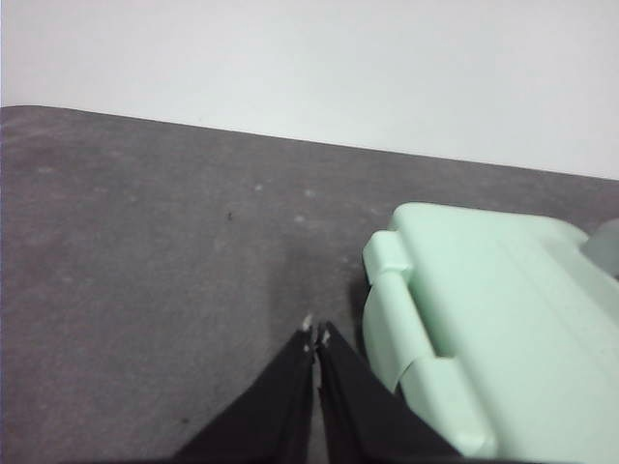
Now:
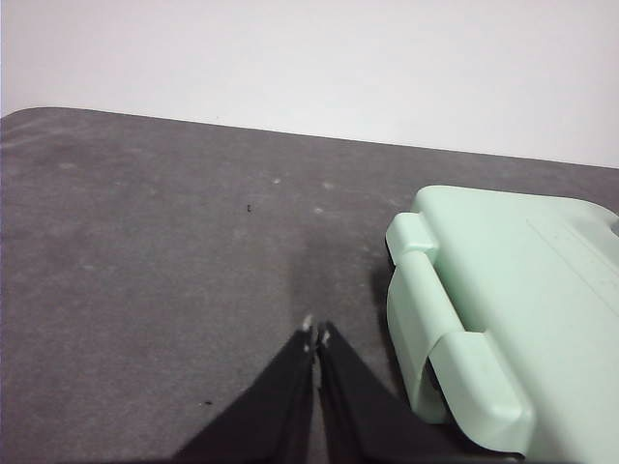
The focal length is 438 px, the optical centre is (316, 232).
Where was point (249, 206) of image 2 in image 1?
[230, 214]
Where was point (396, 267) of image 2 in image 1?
[371, 287]
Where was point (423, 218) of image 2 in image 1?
[399, 237]
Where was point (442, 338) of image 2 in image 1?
[413, 363]
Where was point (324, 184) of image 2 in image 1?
[306, 191]
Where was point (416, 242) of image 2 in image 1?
[392, 262]
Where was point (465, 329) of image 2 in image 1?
[436, 353]
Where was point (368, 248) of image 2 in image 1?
[347, 260]
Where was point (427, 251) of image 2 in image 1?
[402, 272]
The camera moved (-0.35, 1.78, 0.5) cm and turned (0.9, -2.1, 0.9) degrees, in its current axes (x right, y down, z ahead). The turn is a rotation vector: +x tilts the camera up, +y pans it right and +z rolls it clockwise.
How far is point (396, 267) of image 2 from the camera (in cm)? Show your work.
Same point in image 1: (371, 287)
Lens distortion: small
With the camera's turn undone = (371, 287) rotated by (-0.9, 2.1, -0.9) degrees = (388, 293)
Shift in y = 293 - 267 = 26 px
Pixels from centre = 293 - 232 = 61 px
Depth = (focal length * move down - pixels from centre * move ahead) / shift = (438 * 1.78 - 61 * 0.5) / 26 = (779.64 - 30.5) / 26 = 749.14 / 26 = 28.8 cm
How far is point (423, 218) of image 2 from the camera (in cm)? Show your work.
Same point in image 1: (399, 237)
Lens distortion: small
With the camera's turn undone = (399, 237) rotated by (-0.9, 2.1, -0.9) degrees = (416, 243)
Shift in y = 243 - 218 = 25 px
Pixels from centre = 243 - 232 = 11 px
Depth = (focal length * move down - pixels from centre * move ahead) / shift = (438 * 1.78 - 11 * 0.5) / 25 = (779.64 - 5.5) / 25 = 774.14 / 25 = 31.0 cm
